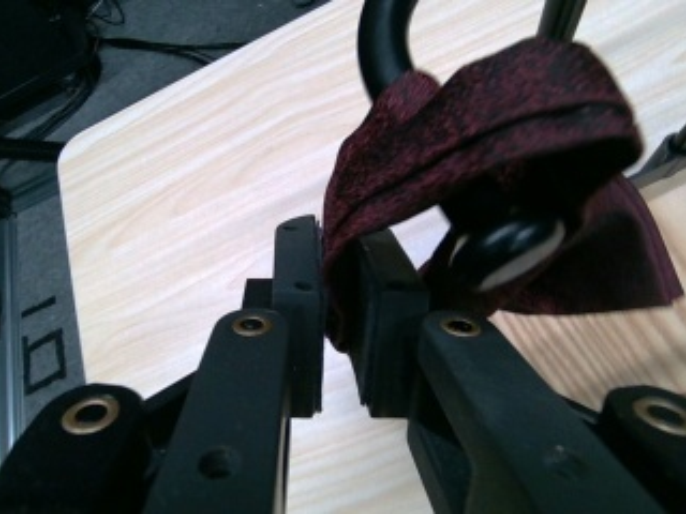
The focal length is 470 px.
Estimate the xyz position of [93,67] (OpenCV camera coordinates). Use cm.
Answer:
(-71.2, -54.2, 125.7)

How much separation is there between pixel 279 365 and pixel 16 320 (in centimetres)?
122.3

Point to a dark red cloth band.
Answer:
(511, 140)

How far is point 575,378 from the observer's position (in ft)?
0.691

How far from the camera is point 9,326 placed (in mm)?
1008

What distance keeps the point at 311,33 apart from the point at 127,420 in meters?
0.332

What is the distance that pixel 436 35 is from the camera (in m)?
0.310

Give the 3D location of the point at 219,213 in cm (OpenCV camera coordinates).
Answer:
(-7.9, -2.8, 29.0)

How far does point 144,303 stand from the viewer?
276 mm

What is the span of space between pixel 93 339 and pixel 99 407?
0.249 meters

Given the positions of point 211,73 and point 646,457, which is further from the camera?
point 211,73

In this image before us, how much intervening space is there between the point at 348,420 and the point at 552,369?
0.096 m

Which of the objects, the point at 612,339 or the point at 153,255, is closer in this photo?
the point at 612,339

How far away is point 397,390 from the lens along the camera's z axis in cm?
8.8

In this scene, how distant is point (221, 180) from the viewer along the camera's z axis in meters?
0.299

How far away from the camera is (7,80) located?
1.129m

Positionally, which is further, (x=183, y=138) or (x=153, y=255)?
(x=183, y=138)

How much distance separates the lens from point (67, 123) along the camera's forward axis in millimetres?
1227
